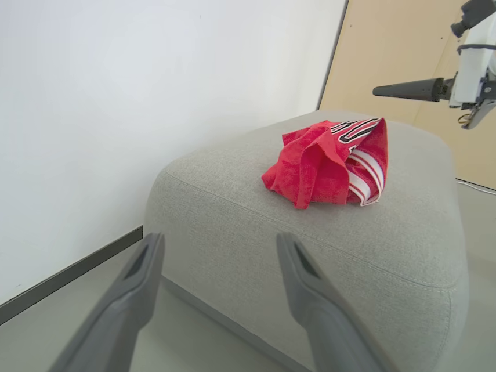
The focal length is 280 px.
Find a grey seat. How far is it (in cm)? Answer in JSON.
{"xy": [319, 249], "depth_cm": 39.5}
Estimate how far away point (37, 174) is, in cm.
53.2
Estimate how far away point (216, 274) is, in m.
0.490
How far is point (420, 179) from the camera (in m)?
0.559
